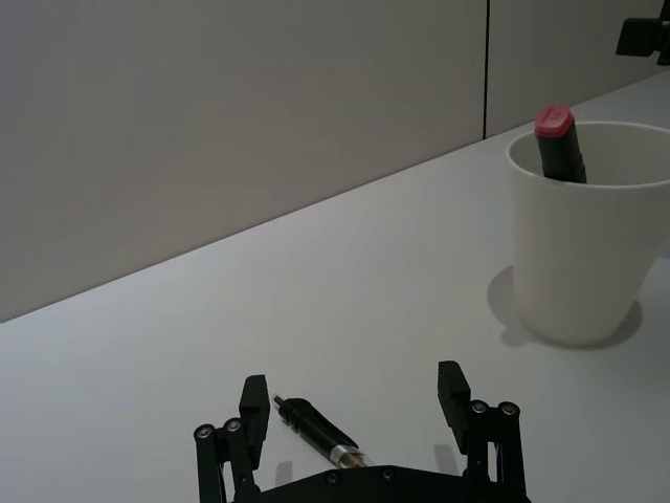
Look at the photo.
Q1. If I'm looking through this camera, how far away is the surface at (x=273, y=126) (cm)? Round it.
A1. Its depth is about 42 cm.

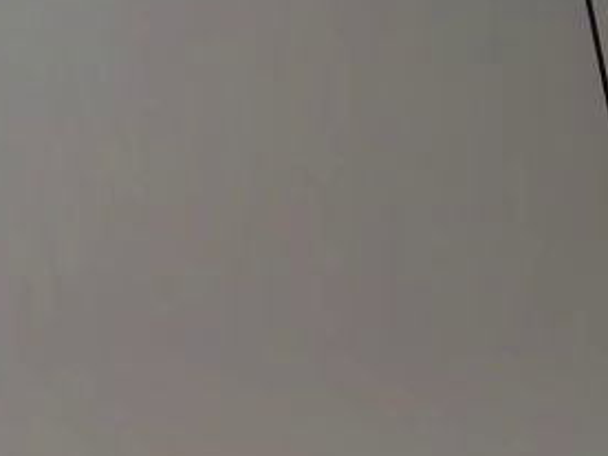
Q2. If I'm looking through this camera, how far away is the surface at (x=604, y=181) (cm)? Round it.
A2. Its depth is about 46 cm.

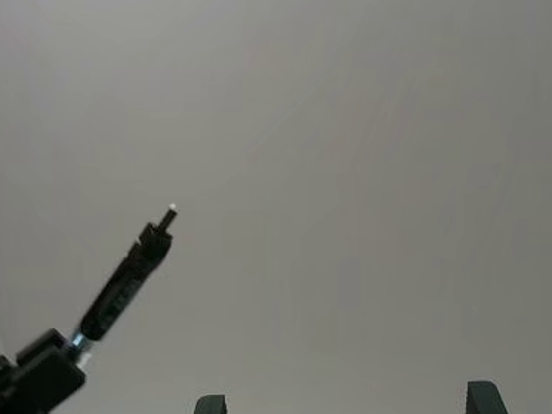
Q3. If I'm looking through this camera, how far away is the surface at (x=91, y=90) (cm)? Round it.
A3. Its depth is about 64 cm.

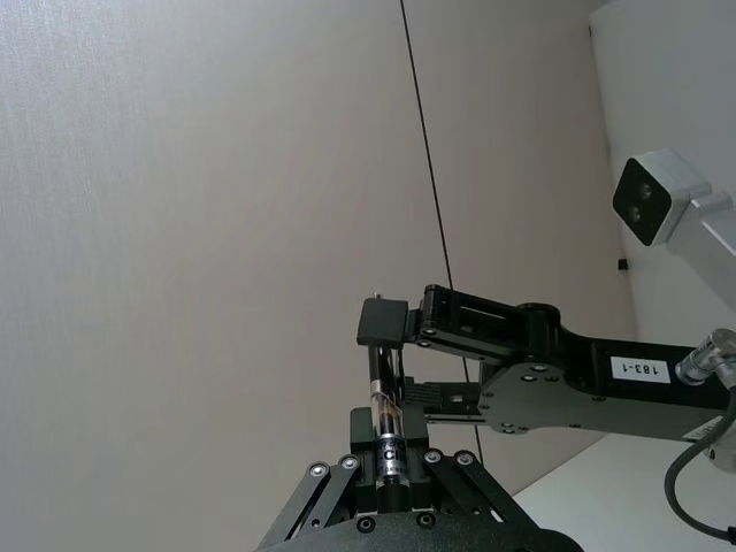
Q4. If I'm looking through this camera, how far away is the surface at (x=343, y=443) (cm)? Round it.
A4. Its depth is about 46 cm.

